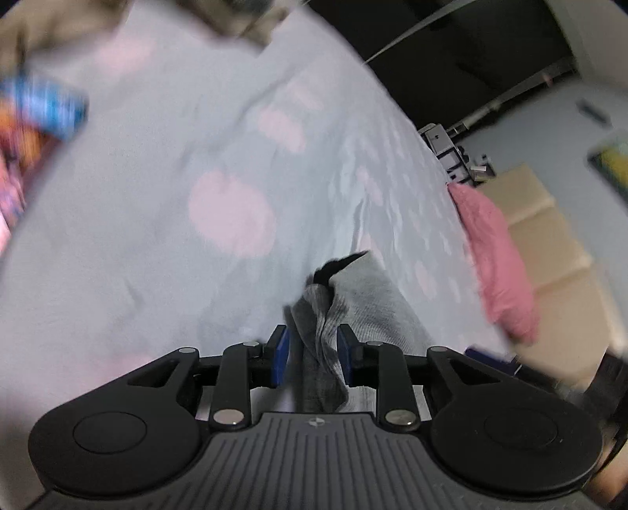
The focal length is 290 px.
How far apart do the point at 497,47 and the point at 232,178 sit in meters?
2.557

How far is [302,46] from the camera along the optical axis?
0.540 meters

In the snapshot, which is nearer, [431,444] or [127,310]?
[431,444]

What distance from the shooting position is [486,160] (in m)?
1.841

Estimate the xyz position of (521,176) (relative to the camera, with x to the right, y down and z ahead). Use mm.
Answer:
(1249, -518, 1401)

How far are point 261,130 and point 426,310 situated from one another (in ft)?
1.040

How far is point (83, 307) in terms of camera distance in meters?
0.100

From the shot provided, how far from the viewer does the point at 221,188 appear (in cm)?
19.4

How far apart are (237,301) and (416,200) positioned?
1.817 feet

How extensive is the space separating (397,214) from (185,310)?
15.79 inches

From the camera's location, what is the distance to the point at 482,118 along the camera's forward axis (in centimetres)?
199.3

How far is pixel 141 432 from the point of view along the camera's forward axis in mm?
47

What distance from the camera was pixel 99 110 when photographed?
133mm

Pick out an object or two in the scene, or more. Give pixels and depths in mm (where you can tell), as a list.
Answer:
- grey garment (325, 314)
- pink blanket (498, 259): 899 mm

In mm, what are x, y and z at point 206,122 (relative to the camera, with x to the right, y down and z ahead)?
(-88, -112, 206)

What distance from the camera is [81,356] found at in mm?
91

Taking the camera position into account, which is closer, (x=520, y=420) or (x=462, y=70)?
(x=520, y=420)

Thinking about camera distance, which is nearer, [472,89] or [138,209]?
[138,209]
